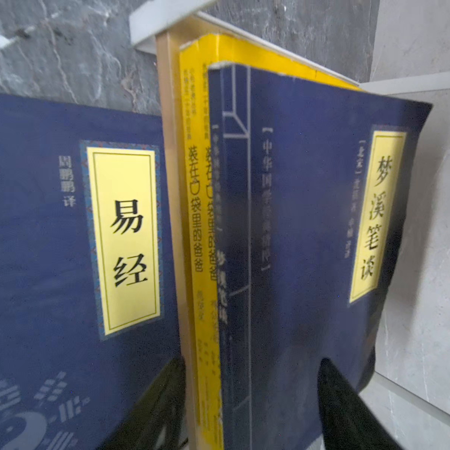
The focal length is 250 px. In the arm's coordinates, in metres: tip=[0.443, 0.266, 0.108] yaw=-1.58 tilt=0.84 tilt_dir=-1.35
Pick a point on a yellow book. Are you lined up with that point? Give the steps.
Yellow book: at (198, 194)
Going straight down, the gripper lands at: (145, 289)
Error right in the image: about 0.016 m
Error up in the image: about 0.054 m
Image right, in the arm's axes = (cos(yaw), sin(yaw)) = (cos(-1.58), sin(-1.58)) = (-0.009, -1.000)
Image up, in the arm's axes = (-sin(yaw), cos(yaw)) = (1.000, -0.009)
Move = error right * image right + error up * image up = 0.016 * (-0.009, -1.000) + 0.054 * (1.000, -0.009) = (0.054, -0.016) m
New position = tip + move = (0.443, 0.266) + (0.054, -0.016) = (0.497, 0.250) m
Length of the move = sqrt(0.054^2 + (-0.016)^2) = 0.056 m
Lined up (within 0.02 m)? 0.056 >= 0.02, so no
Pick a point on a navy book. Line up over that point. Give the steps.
Navy book: at (317, 234)
Going straight down, the gripper lands at: (145, 289)
Error right in the image: about 0.047 m
Error up in the image: about 0.038 m
Image right, in the arm's axes = (cos(yaw), sin(yaw)) = (cos(-1.58), sin(-1.58)) = (-0.009, -1.000)
Image up, in the arm's axes = (-sin(yaw), cos(yaw)) = (1.000, -0.009)
Move = error right * image right + error up * image up = 0.047 * (-0.009, -1.000) + 0.038 * (1.000, -0.009) = (0.038, -0.047) m
New position = tip + move = (0.443, 0.266) + (0.038, -0.047) = (0.481, 0.219) m
Length of the move = sqrt(0.038^2 + (-0.047)^2) = 0.060 m
Lined up before moving (within 0.02 m)? 0.060 >= 0.02, so no
